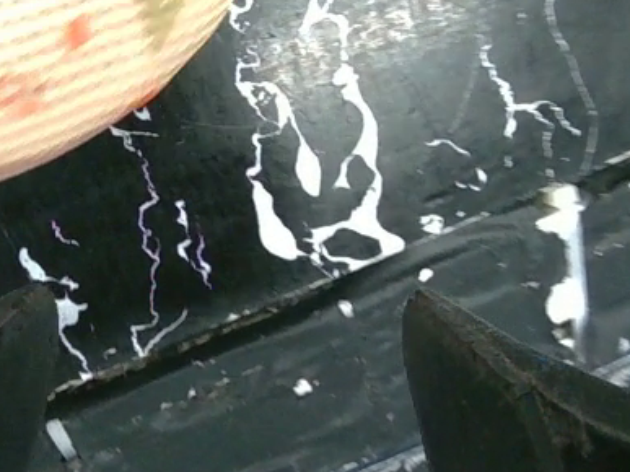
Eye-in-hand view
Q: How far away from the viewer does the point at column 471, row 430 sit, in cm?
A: ~11.1 centimetres.
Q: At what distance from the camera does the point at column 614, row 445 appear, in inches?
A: ~2.9 inches.
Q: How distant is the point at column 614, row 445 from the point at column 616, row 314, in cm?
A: ~19.0 centimetres.
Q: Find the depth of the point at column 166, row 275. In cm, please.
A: ~19.7 centimetres.
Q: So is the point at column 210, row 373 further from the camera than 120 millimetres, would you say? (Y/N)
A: Y.
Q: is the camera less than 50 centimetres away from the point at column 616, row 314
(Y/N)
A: Y.
